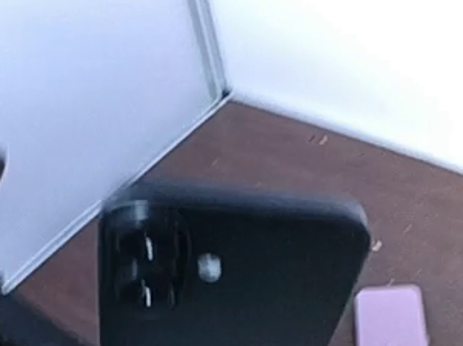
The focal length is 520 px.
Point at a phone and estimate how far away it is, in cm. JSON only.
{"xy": [228, 282], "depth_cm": 14.0}
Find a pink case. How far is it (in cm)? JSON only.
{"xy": [389, 316], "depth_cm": 49.7}
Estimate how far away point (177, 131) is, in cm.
90.6
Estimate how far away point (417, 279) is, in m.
0.536
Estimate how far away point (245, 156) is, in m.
0.765
